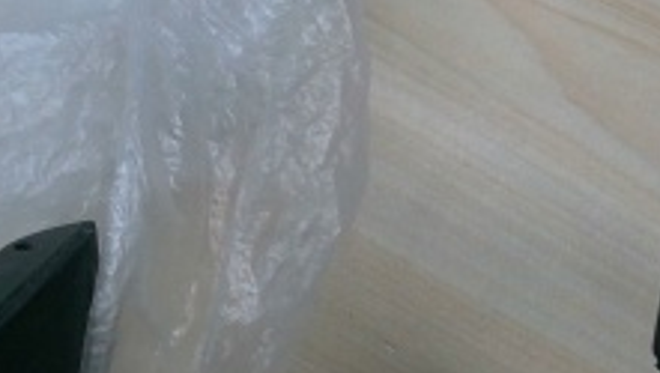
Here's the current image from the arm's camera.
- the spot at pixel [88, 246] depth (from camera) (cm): 9.1
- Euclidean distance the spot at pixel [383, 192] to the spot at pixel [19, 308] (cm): 9.1
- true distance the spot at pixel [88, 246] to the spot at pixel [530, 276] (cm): 9.6
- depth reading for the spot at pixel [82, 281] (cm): 9.0
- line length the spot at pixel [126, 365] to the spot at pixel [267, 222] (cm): 3.9
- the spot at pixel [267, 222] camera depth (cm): 13.1
